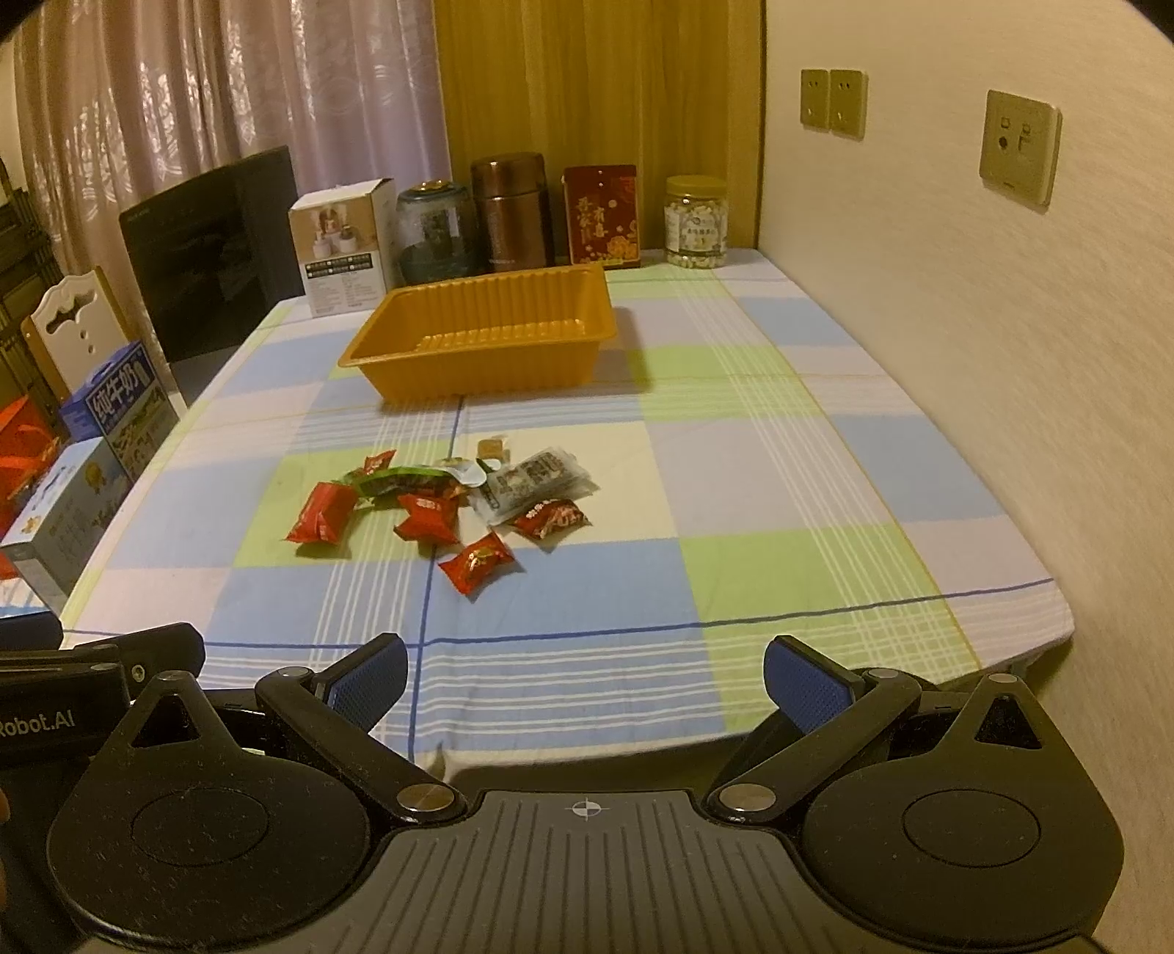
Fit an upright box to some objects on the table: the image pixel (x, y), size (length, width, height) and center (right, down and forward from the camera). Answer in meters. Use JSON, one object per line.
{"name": "red snack packet", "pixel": [470, 568], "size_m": [0.041, 0.026, 0.016], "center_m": [-0.072, 0.058, 0.355]}
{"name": "red snack packet", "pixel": [430, 519], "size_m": [0.044, 0.041, 0.025], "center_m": [-0.114, 0.031, 0.383]}

